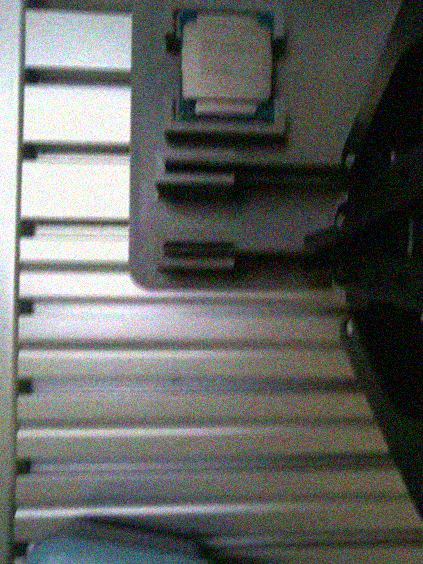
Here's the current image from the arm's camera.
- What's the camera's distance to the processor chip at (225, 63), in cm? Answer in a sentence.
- In camera coordinates, the processor chip at (225, 63) has a depth of 16.0 cm.
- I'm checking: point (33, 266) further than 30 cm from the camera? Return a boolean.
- false
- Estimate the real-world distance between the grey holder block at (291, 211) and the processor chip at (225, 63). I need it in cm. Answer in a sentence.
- From the grey holder block at (291, 211) to the processor chip at (225, 63) it is 7.6 cm.
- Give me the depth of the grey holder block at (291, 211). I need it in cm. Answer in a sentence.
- Measured from the camera, the grey holder block at (291, 211) is 17.4 cm away.
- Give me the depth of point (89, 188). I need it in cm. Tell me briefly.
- The range from the camera to point (89, 188) is 17.8 cm.
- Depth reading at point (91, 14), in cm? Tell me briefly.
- From the lens, point (91, 14) is about 18.1 cm away.
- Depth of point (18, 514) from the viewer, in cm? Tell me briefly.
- The camera is separated from point (18, 514) by 17.1 cm.
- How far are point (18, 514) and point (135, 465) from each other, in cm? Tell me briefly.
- The estimated distance from point (135, 465) to point (18, 514) is 6.1 cm.
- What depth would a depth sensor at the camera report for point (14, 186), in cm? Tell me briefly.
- The depth at point (14, 186) is 17.7 cm.
